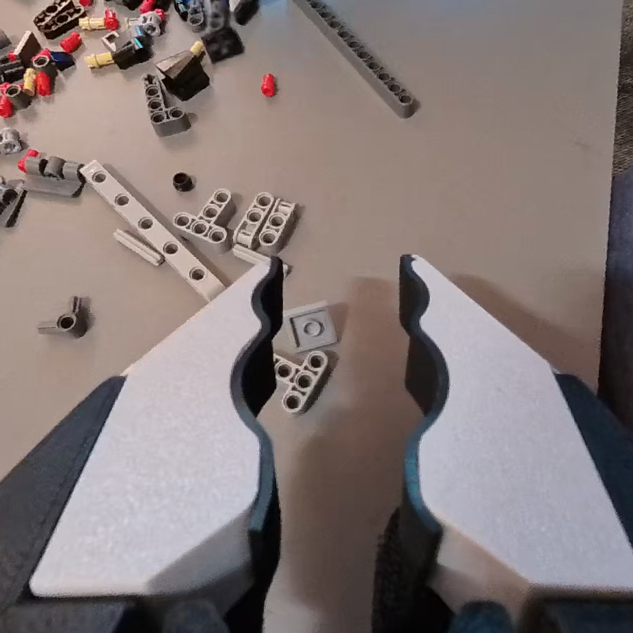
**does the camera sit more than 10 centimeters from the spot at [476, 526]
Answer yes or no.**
no

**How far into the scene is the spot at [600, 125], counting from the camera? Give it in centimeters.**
approximately 22.7 centimeters

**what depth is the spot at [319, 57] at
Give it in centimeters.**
approximately 25.8 centimeters

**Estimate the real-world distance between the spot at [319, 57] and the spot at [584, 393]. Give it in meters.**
approximately 0.220 meters

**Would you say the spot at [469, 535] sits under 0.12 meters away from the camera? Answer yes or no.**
yes

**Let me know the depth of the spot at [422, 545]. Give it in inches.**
approximately 2.8 inches

